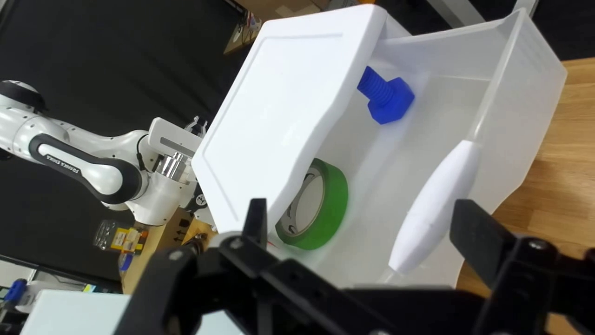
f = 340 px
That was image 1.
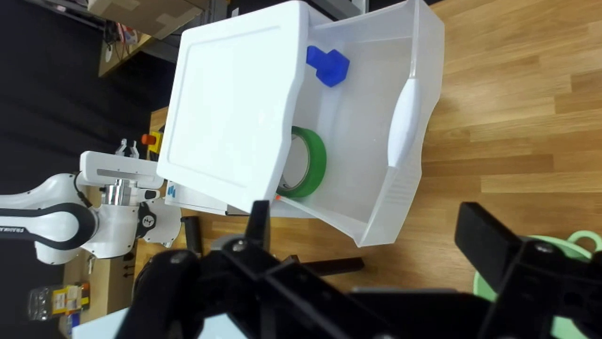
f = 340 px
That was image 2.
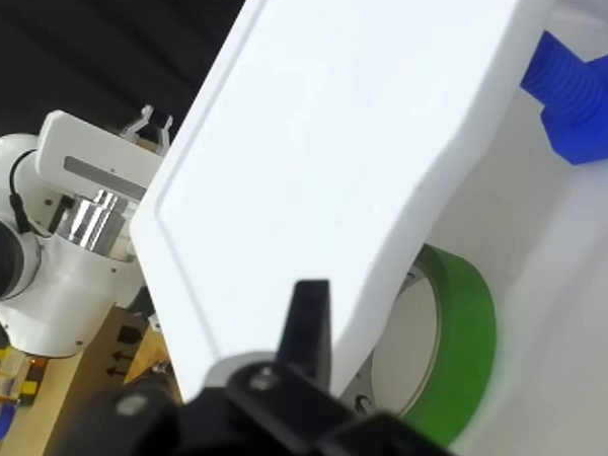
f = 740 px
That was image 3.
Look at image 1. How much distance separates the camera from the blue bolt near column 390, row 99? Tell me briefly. Depth: 0.34 metres.
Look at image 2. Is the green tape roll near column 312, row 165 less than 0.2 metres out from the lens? no
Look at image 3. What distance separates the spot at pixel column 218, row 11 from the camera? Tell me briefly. That's 2.23 metres.
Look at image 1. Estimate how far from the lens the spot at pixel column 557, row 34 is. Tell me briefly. The camera is 1.32 metres from the spot at pixel column 557, row 34.
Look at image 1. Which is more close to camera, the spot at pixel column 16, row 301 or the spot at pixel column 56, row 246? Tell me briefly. That's the spot at pixel column 56, row 246.
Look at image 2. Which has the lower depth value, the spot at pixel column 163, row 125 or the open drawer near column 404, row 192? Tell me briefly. The closer one is the open drawer near column 404, row 192.
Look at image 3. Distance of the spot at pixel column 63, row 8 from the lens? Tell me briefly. It's 2.03 metres away.
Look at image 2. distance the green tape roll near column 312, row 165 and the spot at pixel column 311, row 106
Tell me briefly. approx 0.09 metres
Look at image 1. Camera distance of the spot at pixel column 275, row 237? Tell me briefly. It's roughly 0.40 metres from the lens.
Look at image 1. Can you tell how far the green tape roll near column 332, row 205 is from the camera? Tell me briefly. It's roughly 0.35 metres from the lens.
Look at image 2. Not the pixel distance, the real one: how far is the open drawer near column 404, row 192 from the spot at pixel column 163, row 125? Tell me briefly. Looks like 1.28 metres.
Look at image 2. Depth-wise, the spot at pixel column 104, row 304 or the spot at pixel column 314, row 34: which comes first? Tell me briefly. It looks like the spot at pixel column 314, row 34 is nearer.
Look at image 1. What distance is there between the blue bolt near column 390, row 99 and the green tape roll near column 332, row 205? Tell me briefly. Roughly 0.12 metres in a straight line.
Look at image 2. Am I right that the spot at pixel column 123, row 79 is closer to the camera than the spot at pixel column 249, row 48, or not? no
